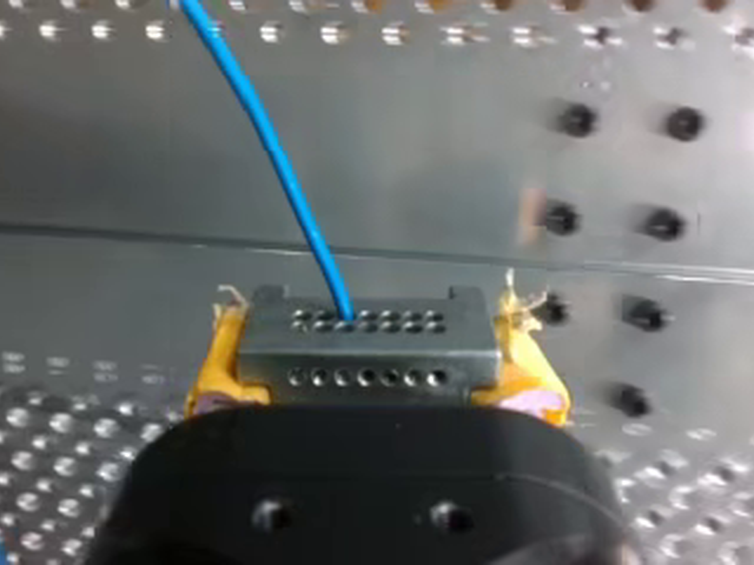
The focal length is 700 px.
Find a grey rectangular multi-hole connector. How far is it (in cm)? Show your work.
Pixel: (413, 354)
Edge pixels: (241, 346), (495, 346)
Size in the image = 495 − 241 = 254 px
Physical size ≈ 4.2 cm
Distance from the camera = focal length × physical size / size in the image = 700 × 4.2 / 254 = 11.6 cm
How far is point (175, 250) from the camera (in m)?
0.258
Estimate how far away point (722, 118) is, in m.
0.210
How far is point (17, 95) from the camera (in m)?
0.253
